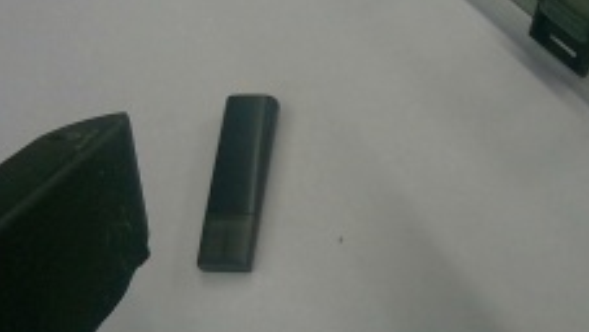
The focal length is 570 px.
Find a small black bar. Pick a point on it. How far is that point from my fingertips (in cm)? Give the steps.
Where the fingertips would meet: at (422, 175), depth ≈ 11.2 cm
Small black bar: at (232, 221), depth ≈ 17.1 cm
Forward = object depth − fingertip depth = 17.1 − 11.2 = 5.9 cm
Right of the fingertips ≈ -5.3 cm
Down from the fingertips ≈ 1.8 cm
Total distance = √(forward² + right² + down²) = √(5.9² + (-5.3)² + 1.8²) = 8.1 cm
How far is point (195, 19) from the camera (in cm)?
22.8
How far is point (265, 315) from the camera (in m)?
0.162
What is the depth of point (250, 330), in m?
0.160
